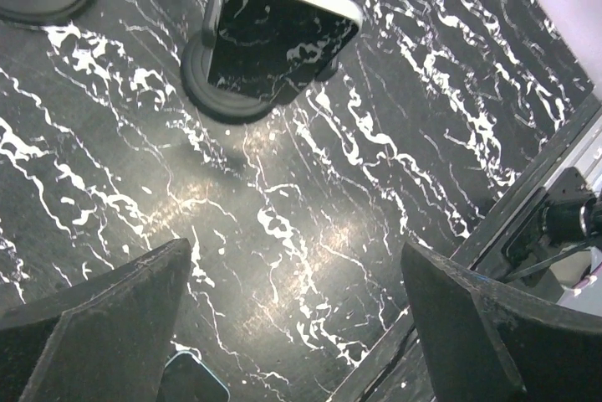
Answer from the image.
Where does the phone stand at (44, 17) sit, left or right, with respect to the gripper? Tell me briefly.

Left, judging by the image.

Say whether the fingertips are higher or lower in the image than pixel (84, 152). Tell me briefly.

In the image, the fingertips appear lower than pixel (84, 152).

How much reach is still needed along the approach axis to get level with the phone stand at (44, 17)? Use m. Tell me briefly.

Roughly 0.269 m.

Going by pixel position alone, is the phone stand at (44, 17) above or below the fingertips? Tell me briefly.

The phone stand at (44, 17) appears above the fingertips in the image.

